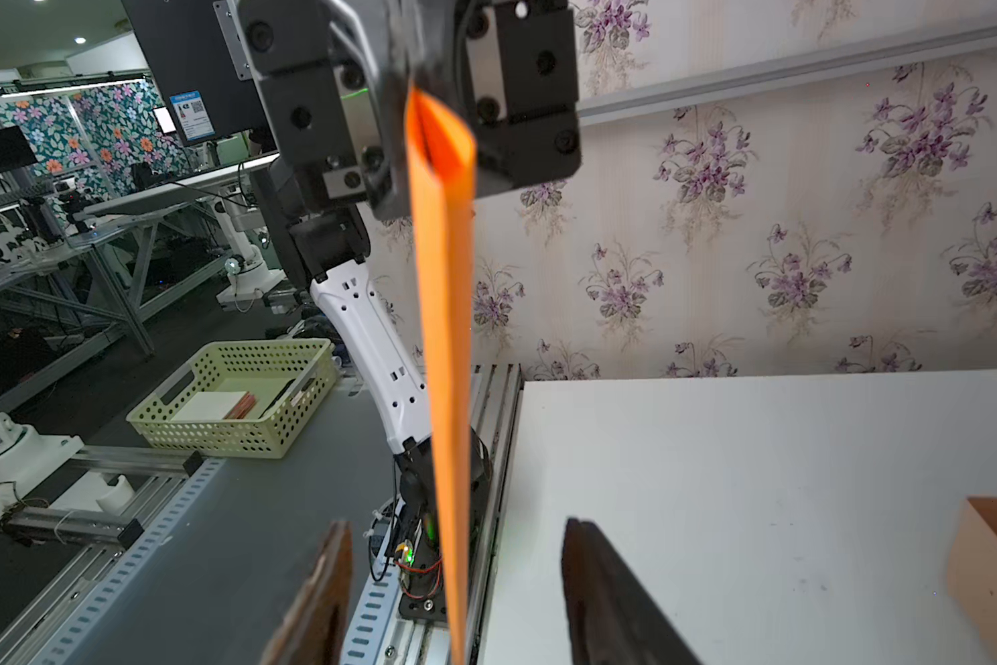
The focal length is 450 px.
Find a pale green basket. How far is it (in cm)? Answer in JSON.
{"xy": [218, 369], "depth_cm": 92.8}
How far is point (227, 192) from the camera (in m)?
0.854
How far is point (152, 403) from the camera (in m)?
0.799
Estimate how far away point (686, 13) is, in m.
0.542
